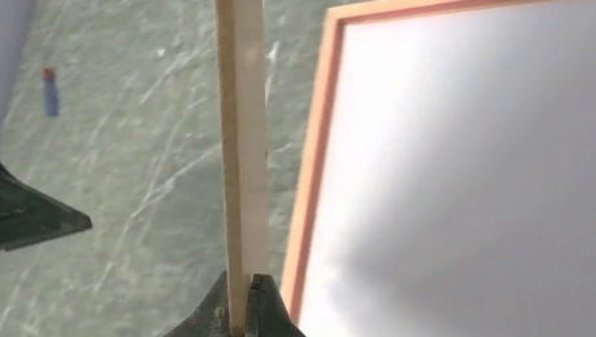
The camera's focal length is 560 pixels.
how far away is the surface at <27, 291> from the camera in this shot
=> approx. 0.732 m
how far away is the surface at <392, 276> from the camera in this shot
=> approx. 0.485 m
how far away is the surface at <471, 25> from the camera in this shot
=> approx. 0.516 m
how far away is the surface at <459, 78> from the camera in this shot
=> approx. 0.507 m
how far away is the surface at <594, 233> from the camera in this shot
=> approx. 0.420 m
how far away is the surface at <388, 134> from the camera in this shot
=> approx. 0.527 m
